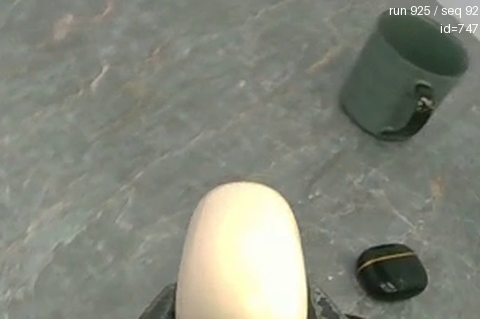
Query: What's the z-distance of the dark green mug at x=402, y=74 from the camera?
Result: Around 21.1 inches
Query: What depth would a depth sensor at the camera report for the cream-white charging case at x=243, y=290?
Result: Around 4.0 inches
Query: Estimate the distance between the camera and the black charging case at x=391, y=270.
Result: Around 18.6 inches
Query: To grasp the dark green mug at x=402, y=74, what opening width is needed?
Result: Around 3.3 inches
